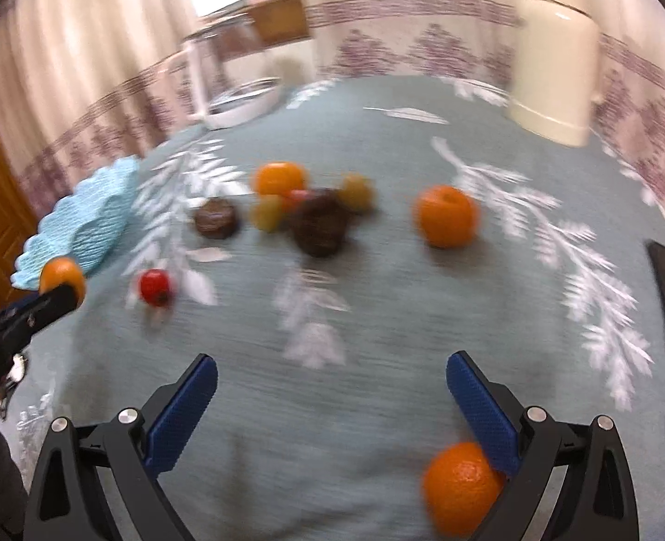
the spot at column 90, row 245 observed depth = 19 cm
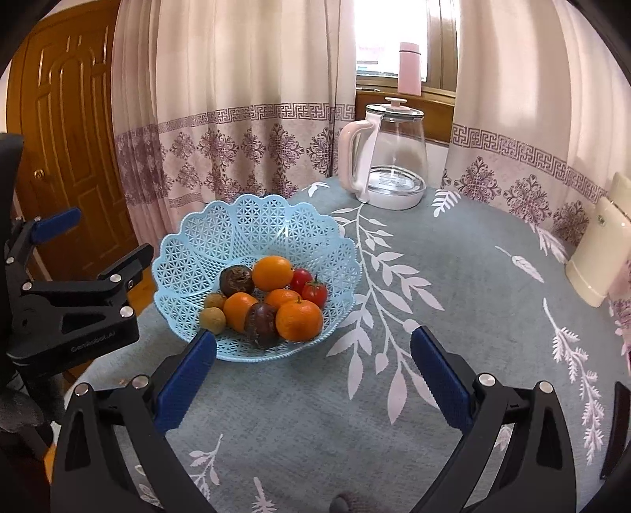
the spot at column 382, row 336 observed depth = 23 cm
